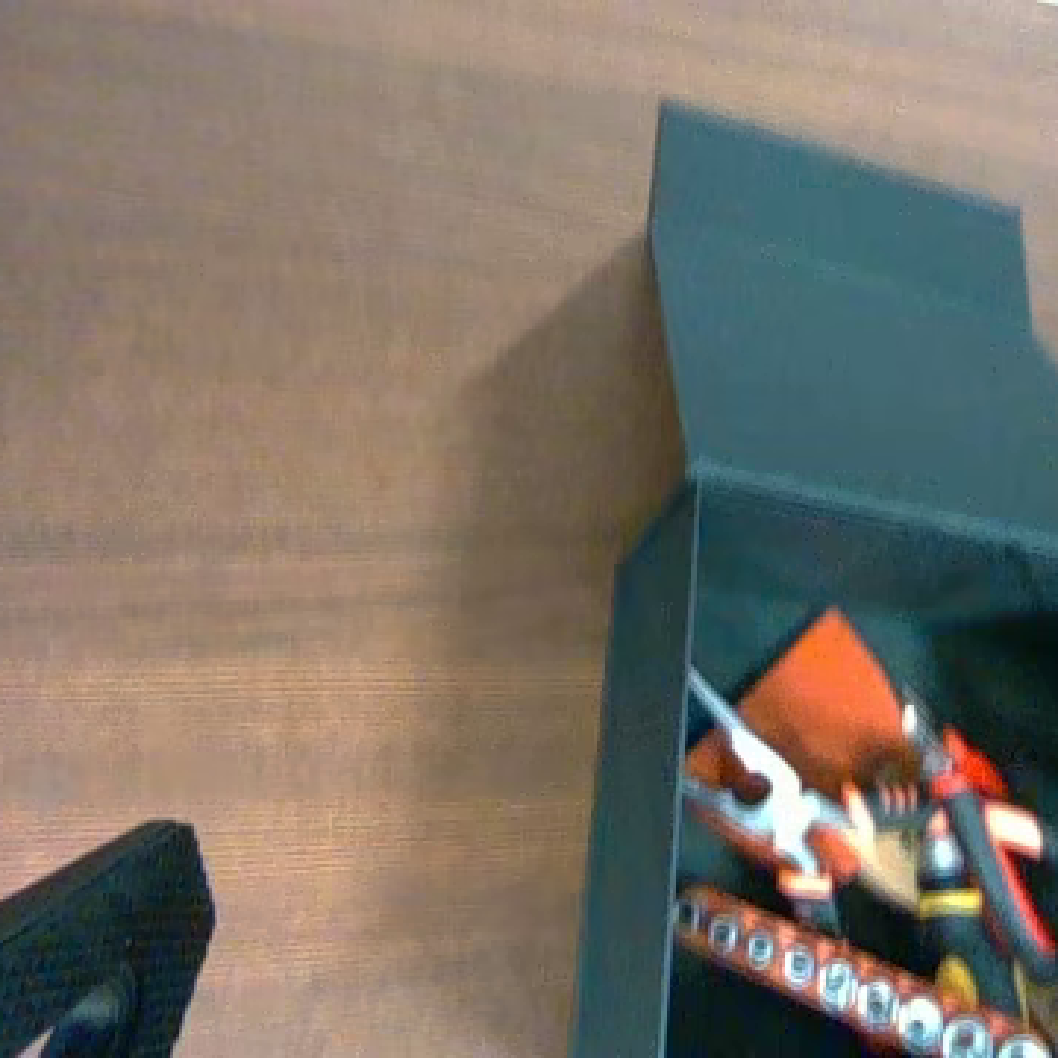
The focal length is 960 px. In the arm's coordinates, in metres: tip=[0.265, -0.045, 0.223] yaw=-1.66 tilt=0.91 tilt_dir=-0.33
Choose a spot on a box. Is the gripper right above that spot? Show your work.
Box: pixel (912, 489)
Going straight down, the gripper lands at: (446, 923)
Offset right in the image ~ 0.133 m
Offset up in the image ~ 0.134 m
Image right, in the arm's axes = (cos(yaw), sin(yaw)) = (cos(-1.66), sin(-1.66)) = (-0.089, -0.996)
Image up, in the arm's axes = (-sin(yaw), cos(yaw)) = (0.996, -0.089)
Move = offset right * image right + offset up * image up = 0.133 * (-0.089, -0.996) + 0.134 * (0.996, -0.089) = (0.122, -0.144) m
Goal = tip + move = (0.265, -0.045) + (0.122, -0.144) = (0.387, -0.189) m
Length of the move = sqrt(0.122**2 + (-0.144)**2) = 0.189 m
Lined up (within 0.02 m)? 0.189 >= 0.02, so no
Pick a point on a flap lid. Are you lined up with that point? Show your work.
Flap lid: pixel (874, 395)
Going straight down, the gripper lands at: (446, 923)
Offset right in the image ~ 0.136 m
Offset up in the image ~ 0.186 m
Image right, in the arm's axes = (cos(yaw), sin(yaw)) = (cos(-1.66), sin(-1.66)) = (-0.089, -0.996)
Image up, in the arm's axes = (-sin(yaw), cos(yaw)) = (0.996, -0.089)
Move = offset right * image right + offset up * image up = 0.136 * (-0.089, -0.996) + 0.186 * (0.996, -0.089) = (0.173, -0.152) m
Goal = tip + move = (0.265, -0.045) + (0.173, -0.152) = (0.438, -0.197) m
Length of the move = sqrt(0.173**2 + (-0.152)**2) = 0.230 m
Lined up (within 0.02 m)? 0.230 >= 0.02, so no
